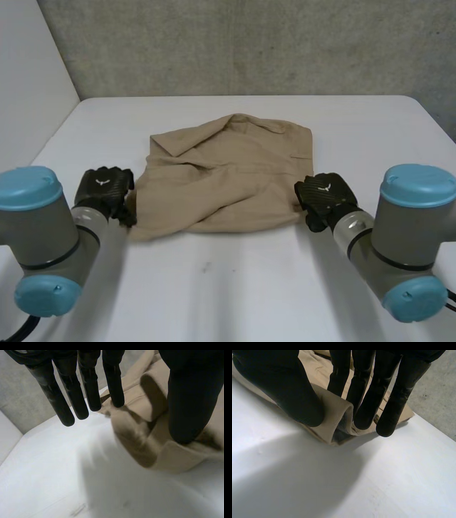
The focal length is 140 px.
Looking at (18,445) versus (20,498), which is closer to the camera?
(20,498)

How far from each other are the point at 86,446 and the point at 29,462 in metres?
0.15

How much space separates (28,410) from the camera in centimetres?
61.7

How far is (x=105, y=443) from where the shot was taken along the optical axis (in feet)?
0.74

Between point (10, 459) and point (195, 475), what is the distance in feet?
1.52

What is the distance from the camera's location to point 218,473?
11.2 cm

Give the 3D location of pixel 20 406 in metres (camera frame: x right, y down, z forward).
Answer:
(-0.397, -0.118, 0.602)

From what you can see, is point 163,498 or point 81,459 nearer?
point 163,498

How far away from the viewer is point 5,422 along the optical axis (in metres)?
0.56

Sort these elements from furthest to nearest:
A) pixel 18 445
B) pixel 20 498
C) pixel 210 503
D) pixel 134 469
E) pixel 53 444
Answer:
pixel 18 445
pixel 53 444
pixel 20 498
pixel 134 469
pixel 210 503

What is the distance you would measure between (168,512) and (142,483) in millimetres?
35

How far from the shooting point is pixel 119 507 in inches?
4.99

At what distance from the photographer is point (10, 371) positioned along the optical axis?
0.55m

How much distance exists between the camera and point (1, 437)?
1.607 feet

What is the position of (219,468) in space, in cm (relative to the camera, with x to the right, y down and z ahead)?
(8.9, 2.9, 11.5)

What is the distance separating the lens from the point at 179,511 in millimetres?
103

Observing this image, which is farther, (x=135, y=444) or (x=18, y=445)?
(x=18, y=445)

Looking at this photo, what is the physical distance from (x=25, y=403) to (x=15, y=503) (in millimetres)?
517

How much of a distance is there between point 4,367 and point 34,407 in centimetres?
17.6

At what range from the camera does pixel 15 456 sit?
1.314ft

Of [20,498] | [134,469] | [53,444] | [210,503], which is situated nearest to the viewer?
[210,503]

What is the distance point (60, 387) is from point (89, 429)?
1.322 ft

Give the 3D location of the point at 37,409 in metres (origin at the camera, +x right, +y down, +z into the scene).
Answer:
(-0.336, -0.108, 0.625)
